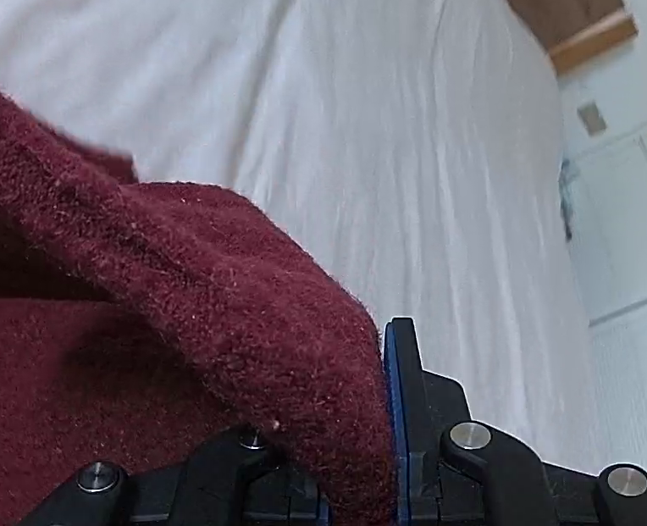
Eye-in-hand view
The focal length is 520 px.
Estimate the true distance between pixel [264, 485] and pixel [140, 279]. (in centimeters) Leave out the unit.
=> 3.9
Is pixel [264, 485] or is pixel [633, 371] the farther one from the camera?
=> pixel [633, 371]
Pixel [325, 517] from pixel [594, 514], distance (centimeters)? Leave out the unit.
=> 4.1
Pixel [279, 496] from pixel [633, 371], distance (centimeters)? Leave out the unit.
=> 190.9
Depth of pixel [594, 514] from the viewer (centimeters)? Leave out the unit.
=> 6.6
Find the distance between pixel [279, 496] and the camera. (in centimeters) Leave out the unit.
=> 7.6
